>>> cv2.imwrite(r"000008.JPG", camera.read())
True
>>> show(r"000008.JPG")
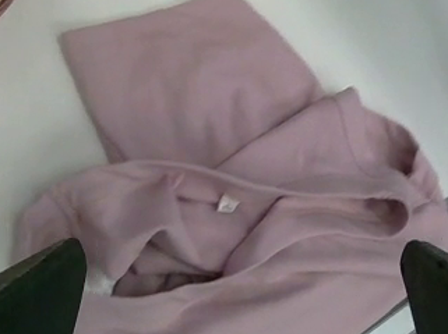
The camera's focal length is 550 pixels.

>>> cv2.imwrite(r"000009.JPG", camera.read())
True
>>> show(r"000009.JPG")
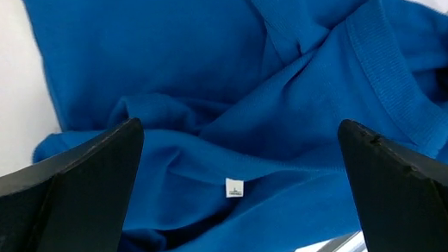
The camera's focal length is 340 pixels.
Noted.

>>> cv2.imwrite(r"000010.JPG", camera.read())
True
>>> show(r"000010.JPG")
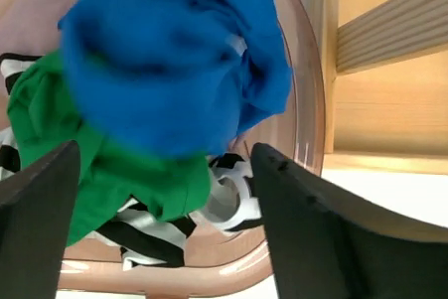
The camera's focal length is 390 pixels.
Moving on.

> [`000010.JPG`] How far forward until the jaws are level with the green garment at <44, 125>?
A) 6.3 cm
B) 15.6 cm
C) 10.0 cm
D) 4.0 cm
C
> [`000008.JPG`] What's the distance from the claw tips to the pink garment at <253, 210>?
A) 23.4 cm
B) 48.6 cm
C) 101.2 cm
A
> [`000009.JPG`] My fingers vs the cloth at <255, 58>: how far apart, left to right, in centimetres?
Right by 0.7 cm
